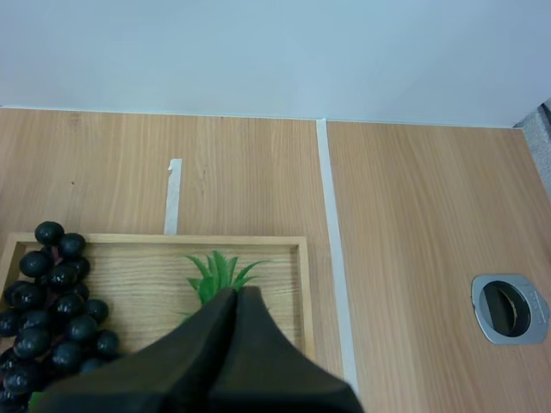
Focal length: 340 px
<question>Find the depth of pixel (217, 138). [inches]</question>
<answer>14.7 inches.</answer>
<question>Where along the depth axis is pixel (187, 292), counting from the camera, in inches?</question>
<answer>11.8 inches.</answer>
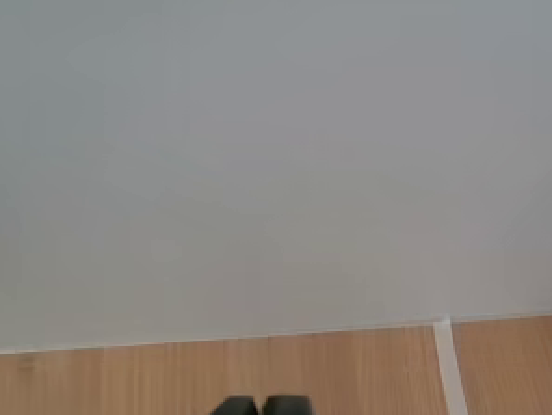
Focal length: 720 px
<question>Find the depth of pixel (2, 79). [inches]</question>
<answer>12.5 inches.</answer>
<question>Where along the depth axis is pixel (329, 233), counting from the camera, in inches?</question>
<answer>16.0 inches.</answer>
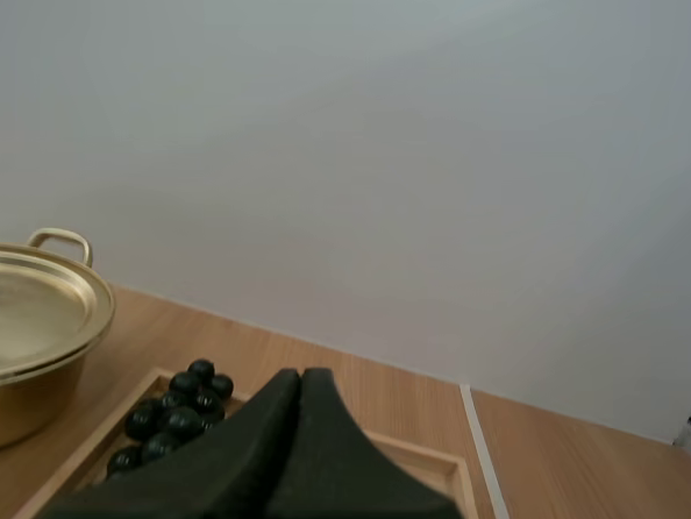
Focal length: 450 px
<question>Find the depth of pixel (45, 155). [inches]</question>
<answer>18.5 inches.</answer>
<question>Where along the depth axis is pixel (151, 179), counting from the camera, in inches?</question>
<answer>18.5 inches.</answer>
